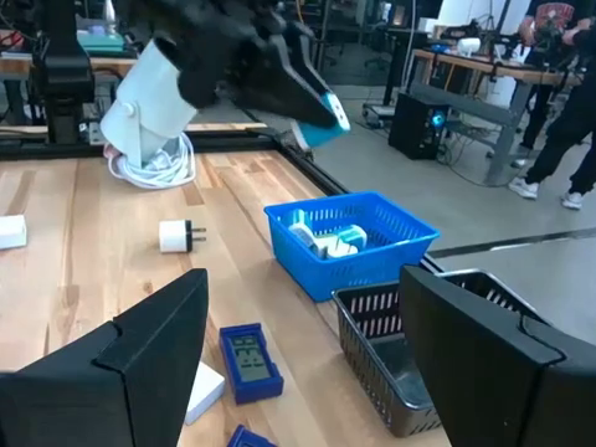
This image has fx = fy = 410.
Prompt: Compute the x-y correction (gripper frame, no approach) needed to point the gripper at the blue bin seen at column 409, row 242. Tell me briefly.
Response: Shift 119 mm right and 99 mm down.

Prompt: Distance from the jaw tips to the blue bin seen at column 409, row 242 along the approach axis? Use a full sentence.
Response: In the pointing direction, the distance still to close between the jaws and the blue bin seen at column 409, row 242 is 264 mm.

